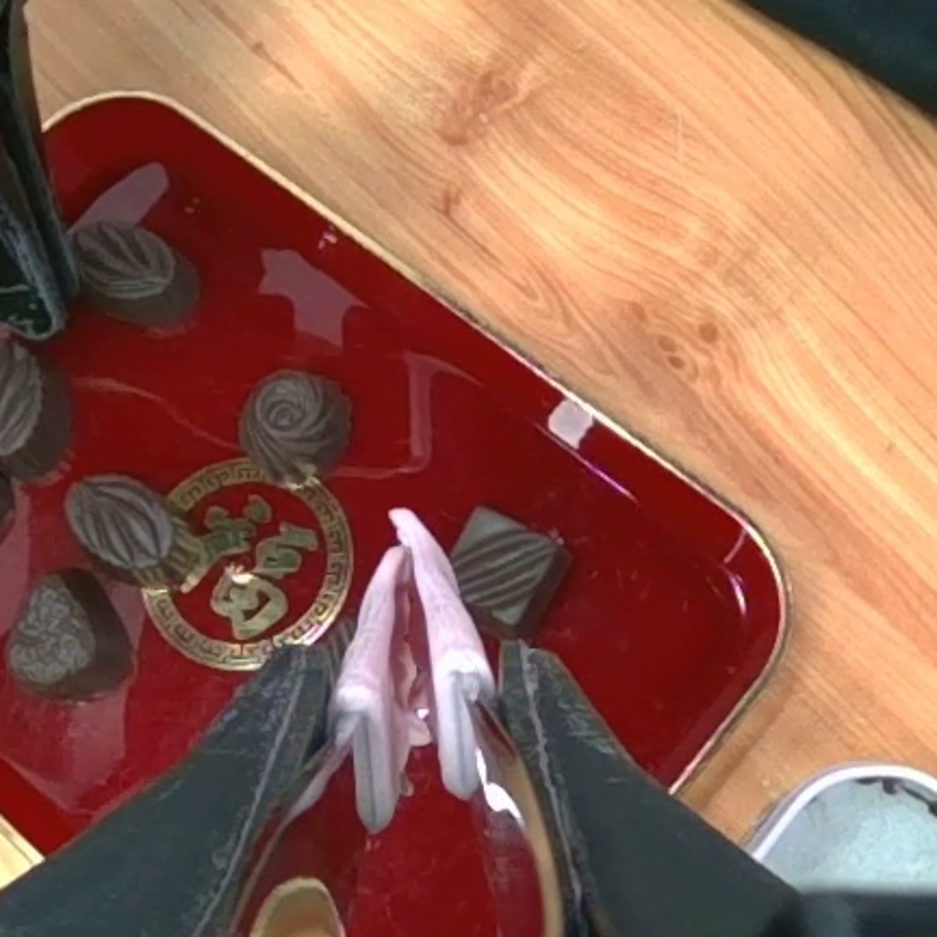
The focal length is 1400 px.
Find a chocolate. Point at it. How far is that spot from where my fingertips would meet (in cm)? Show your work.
Where the fingertips would meet: pixel (399, 690), depth ≈ 14.9 cm
Chocolate: pixel (302, 417), depth ≈ 36.2 cm
Ahead = object depth − fingertip depth = 36.2 − 14.9 = 21.3 cm
Right of the fingertips ≈ -2.6 cm
Down from the fingertips ≈ -4.6 cm
Total distance = √(ahead² + right² + down²) = √(21.3² + (-2.6)² + (-4.6)²) = 21.9 cm
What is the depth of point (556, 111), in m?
0.380
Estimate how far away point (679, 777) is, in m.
0.325
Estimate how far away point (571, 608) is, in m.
0.341
